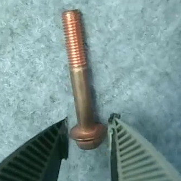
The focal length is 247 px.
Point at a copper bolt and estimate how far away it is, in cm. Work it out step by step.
Pixel: (80, 78)
Edge pixels: (79, 10), (89, 149)
Size in pixels = sqrt((89 - 79)^2 + (149 - 10)^2) = 139 px
Physical size ≈ 7.4 cm
Depth = focal length * physical size / size in pixels = 247 * 7.4 / 139 = 13.1 cm
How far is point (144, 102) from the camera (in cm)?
14.0
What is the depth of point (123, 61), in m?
0.133
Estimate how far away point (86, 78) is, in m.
0.132
